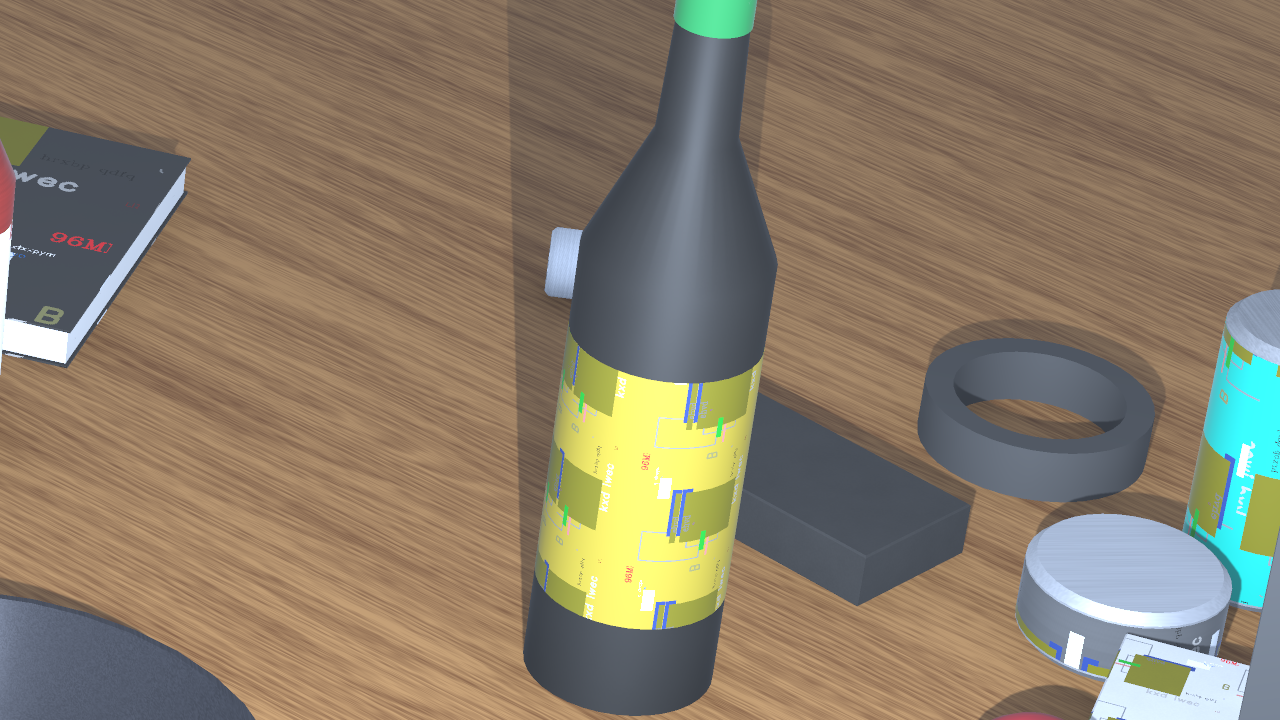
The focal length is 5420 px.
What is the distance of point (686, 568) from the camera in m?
2.095

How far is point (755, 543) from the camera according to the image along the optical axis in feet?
7.363

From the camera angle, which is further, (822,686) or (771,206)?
(771,206)

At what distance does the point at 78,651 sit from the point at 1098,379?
0.533m

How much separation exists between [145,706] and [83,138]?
0.482 metres

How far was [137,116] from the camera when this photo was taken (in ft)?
8.273

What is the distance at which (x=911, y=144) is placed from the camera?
2601 mm

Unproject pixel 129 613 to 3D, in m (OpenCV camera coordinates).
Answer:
(-0.202, 0.100, 2.141)

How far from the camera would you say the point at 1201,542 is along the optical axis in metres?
2.252

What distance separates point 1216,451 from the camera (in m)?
2.233

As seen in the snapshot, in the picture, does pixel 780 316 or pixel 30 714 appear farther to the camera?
pixel 780 316

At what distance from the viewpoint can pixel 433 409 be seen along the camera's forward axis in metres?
2.315

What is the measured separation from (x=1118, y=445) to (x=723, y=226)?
341 mm

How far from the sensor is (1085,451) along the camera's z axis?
230.7 cm

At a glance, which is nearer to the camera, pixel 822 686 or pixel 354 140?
pixel 822 686

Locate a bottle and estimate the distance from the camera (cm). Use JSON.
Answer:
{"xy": [657, 397], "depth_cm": 205.4}

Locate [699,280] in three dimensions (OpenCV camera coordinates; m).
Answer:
(0.022, -0.030, 2.033)

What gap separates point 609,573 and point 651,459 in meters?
0.054
